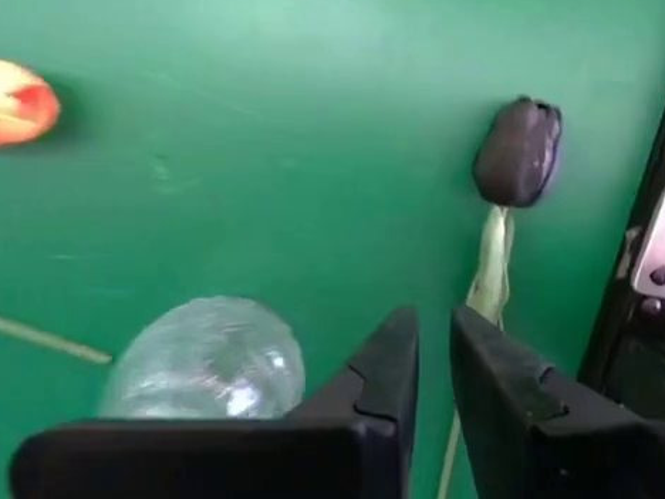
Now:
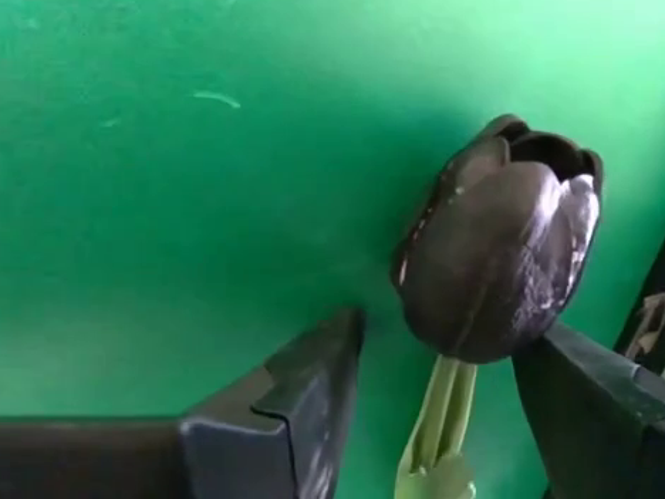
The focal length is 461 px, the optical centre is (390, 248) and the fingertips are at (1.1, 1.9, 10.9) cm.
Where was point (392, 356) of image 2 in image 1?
[459, 222]
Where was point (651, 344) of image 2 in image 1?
[629, 262]
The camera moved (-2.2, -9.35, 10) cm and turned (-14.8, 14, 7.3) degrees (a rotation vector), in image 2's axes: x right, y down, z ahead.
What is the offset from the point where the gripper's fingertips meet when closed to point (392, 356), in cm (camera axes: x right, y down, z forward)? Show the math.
In image 1: (459, 222)
Lens distortion: small
With the camera's turn undone = (459, 222) rotated by (14.8, -14, -7.3) degrees = (334, 96)
Disparity in y = 96 − 356 = -260 px
Pixels from centre = 96 − 248 = -152 px
Depth = (focal length × move down − pixels from centre × move ahead) ÷ disparity = (461 × (-9.35) − (-152) × 10) ÷ (-260) = (-4310.35 − (-1520)) ÷ (-260) = -2790.35 ÷ (-260) = 10.7 cm
Right of the camera = (x − centre x) × depth ÷ focal length = (392 − 390) × 10.7 ÷ 461 = 0.0 cm
Down from the camera = (y − centre y) × depth ÷ focal length = (356 − 248) × 10.7 ÷ 461 = 2.5 cm
From the fingertips = (right, down, depth) − fingertips = (0.0, 2.5, 10.7) − (1.1, 1.9, 10.9) = (-1.1, 0.6, -0.2) cm
Is that point where the fingertips would close? yes
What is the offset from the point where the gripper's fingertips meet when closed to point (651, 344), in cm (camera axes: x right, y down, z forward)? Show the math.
In image 1: (629, 262)
Lens distortion: small
With the camera's turn undone = (629, 262) rotated by (14.8, -14, -7.3) degrees = (497, 123)
Disparity in y = 123 − 344 = -221 px
Pixels from centre = 123 − 248 = -125 px
Depth = (focal length × move down − pixels from centre × move ahead) ÷ disparity = (461 × (-9.35) − (-125) × 10) ÷ (-221) = (-4310.35 − (-1250)) ÷ (-221) = -3060.35 ÷ (-221) = 13.8 cm
Right of the camera = (x − centre x) × depth ÷ focal length = (651 − 390) × 13.8 ÷ 461 = 7.8 cm
Down from the camera = (y − centre y) × depth ÷ focal length = (344 − 248) × 13.8 ÷ 461 = 2.9 cm
From the fingertips = (right, down, depth) − fingertips = (7.8, 2.9, 13.8) − (1.1, 1.9, 10.9) = (6.7, 1.0, 2.9) cm
Is that point where the fingertips would close? no
